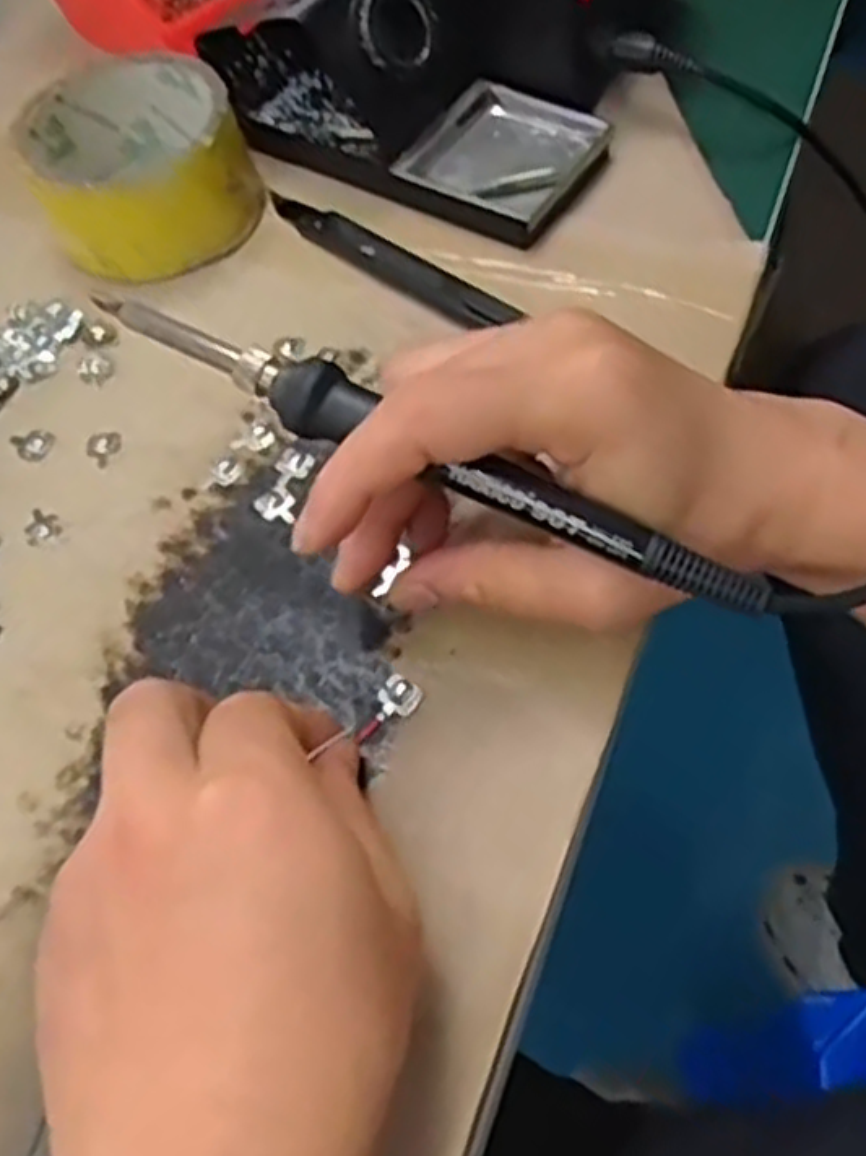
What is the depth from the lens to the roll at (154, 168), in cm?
43.6
